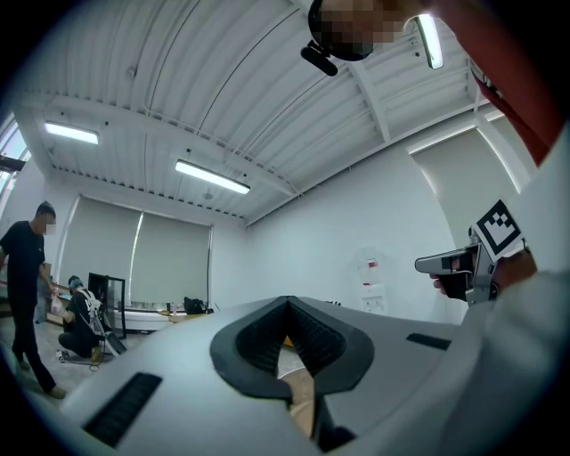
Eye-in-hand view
From the lens, the spot at pixel (373, 195) is about 1.76 meters away.
The z-distance from the camera to the spot at pixel (373, 178) is 1.78 meters.
In this image, the depth of the spot at pixel (321, 271) is roughly 2.13 meters.
